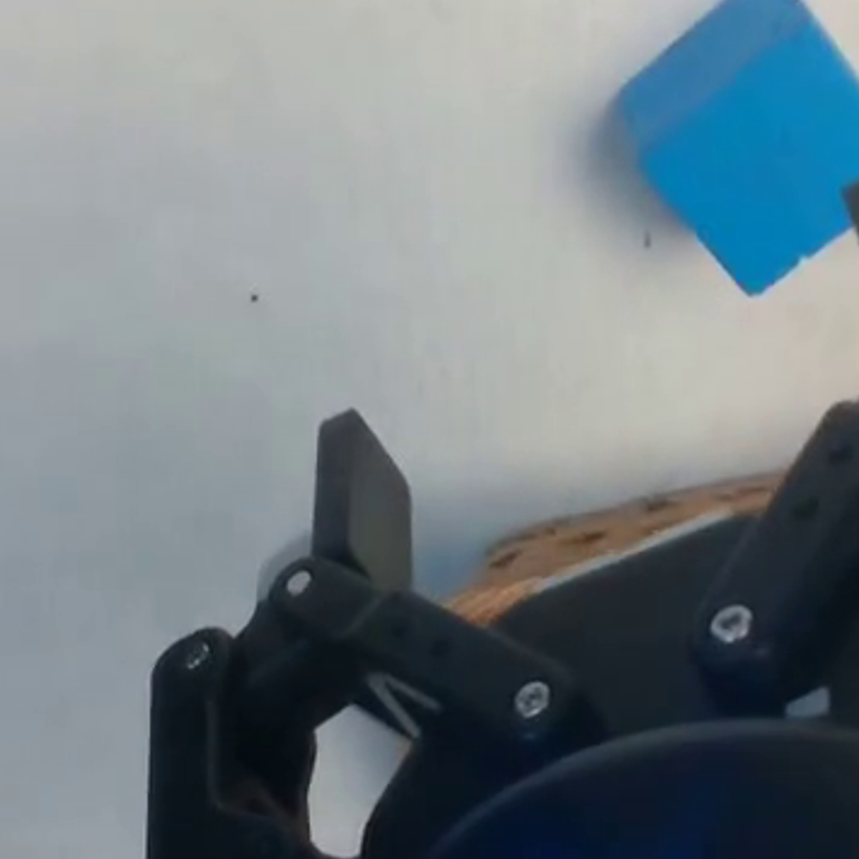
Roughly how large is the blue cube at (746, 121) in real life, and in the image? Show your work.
Actual size ≈ 6.7 cm
Edge pixels: (683, 35), (834, 239)
Size in the image = √((834 − 683)² + (239 − 35)²) = 254 px
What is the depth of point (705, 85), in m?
0.346
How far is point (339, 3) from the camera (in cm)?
38.1
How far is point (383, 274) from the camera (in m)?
0.423
